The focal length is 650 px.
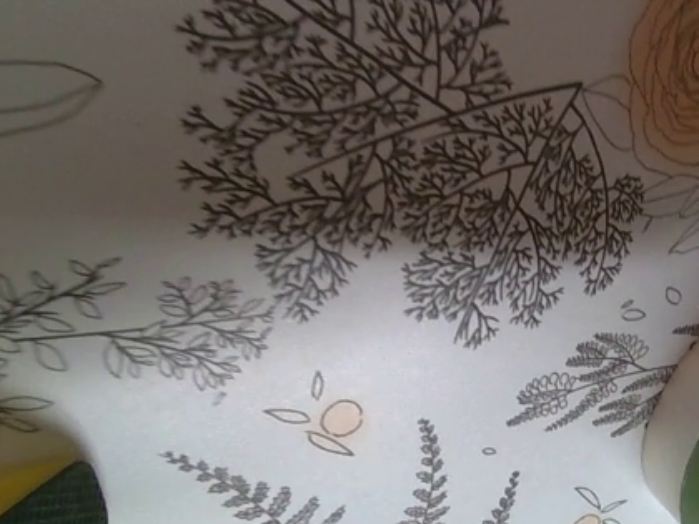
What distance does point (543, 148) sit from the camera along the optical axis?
0.105 metres

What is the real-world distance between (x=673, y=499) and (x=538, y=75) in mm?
98

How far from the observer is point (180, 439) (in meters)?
0.102

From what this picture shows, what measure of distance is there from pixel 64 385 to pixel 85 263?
0.060 feet

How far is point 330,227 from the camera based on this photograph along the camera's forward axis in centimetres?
9.8

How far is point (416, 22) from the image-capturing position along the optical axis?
91mm

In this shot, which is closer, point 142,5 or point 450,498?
point 142,5

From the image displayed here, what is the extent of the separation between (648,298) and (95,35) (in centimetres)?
10.7

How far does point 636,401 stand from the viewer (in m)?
0.136

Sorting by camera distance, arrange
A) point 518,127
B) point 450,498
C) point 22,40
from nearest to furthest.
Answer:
1. point 22,40
2. point 518,127
3. point 450,498

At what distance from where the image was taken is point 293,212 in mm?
95

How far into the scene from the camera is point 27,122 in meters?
0.080

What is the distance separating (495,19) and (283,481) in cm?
8.2

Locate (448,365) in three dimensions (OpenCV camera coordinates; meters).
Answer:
(0.018, 0.018, 0.115)

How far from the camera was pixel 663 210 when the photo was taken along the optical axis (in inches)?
4.68

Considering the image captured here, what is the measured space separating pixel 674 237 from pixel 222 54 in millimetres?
92

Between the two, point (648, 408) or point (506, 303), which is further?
point (648, 408)

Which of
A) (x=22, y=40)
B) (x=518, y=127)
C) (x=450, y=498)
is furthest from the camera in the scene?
(x=450, y=498)

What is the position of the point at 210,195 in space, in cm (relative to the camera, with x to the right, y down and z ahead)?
(-1.9, -0.9, 9.0)

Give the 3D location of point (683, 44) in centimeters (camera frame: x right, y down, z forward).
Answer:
(5.8, -3.8, 10.7)

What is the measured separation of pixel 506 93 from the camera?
3.90 inches

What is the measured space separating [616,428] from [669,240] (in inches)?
1.71

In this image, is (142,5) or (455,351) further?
(455,351)
